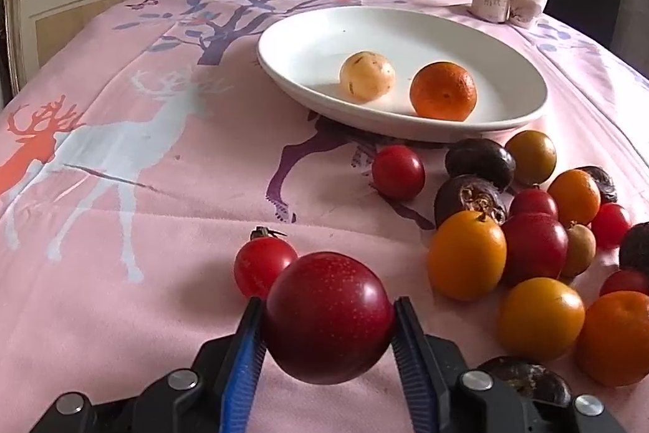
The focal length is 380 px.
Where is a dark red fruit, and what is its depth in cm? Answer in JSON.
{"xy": [328, 311], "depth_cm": 9.8}
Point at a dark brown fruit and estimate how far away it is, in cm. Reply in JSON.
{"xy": [643, 251], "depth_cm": 15.9}
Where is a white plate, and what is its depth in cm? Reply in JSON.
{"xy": [303, 48], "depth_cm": 34.3}
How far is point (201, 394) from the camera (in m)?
0.07
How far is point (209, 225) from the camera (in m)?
0.20
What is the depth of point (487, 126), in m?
0.22
